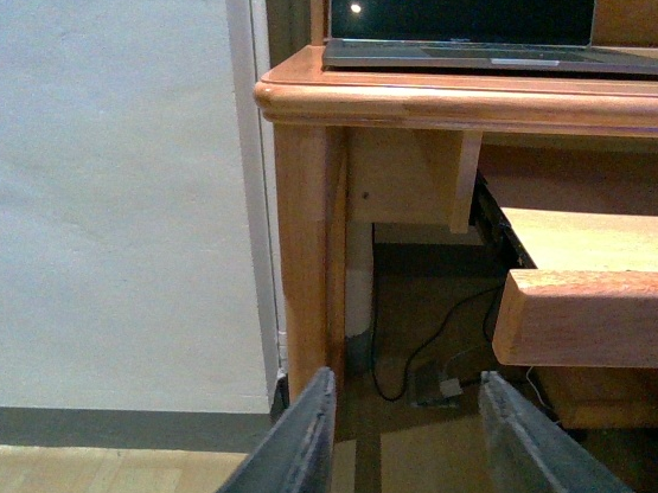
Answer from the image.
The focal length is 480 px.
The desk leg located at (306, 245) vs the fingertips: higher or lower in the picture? Higher.
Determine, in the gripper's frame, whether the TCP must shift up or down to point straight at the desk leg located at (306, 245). Down.
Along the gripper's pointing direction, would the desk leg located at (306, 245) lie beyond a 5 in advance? Yep.
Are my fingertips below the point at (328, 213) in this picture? Yep.
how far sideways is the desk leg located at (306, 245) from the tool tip Left 54 mm.
